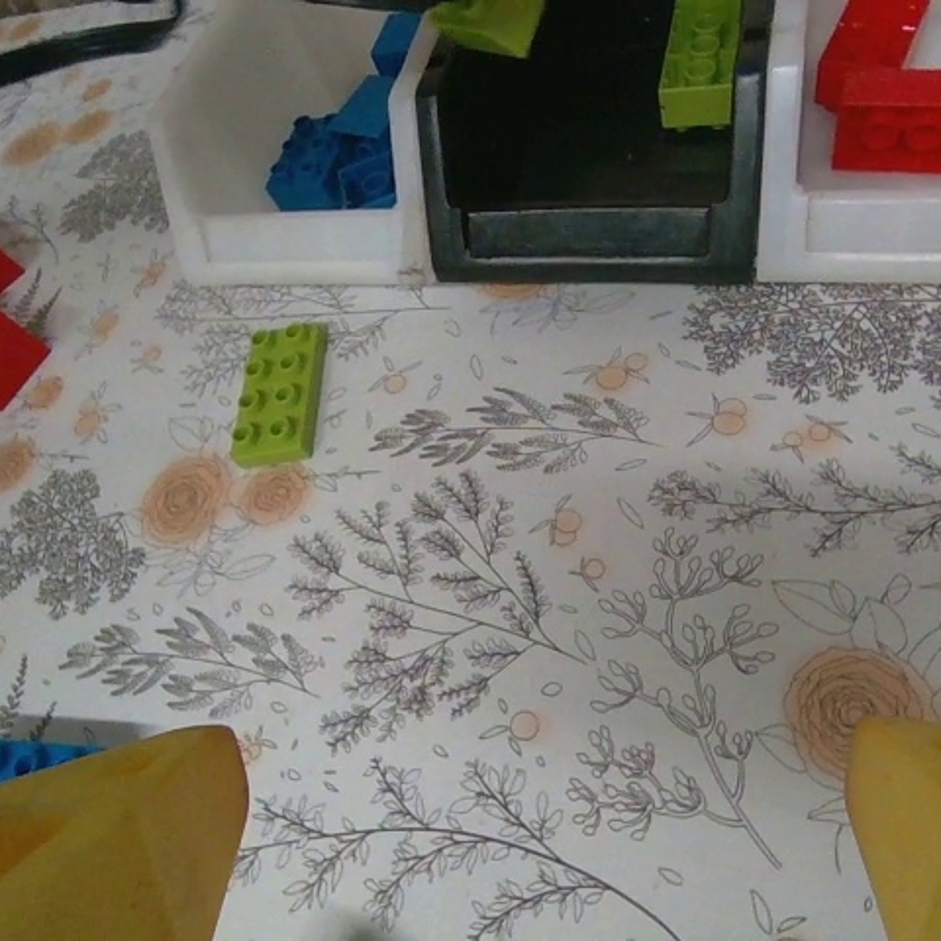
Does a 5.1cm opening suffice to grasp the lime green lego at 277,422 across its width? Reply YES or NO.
YES.

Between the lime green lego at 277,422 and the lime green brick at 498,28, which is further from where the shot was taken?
lime green lego

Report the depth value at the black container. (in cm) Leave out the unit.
34.2

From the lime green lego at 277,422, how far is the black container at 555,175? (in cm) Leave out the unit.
16.4

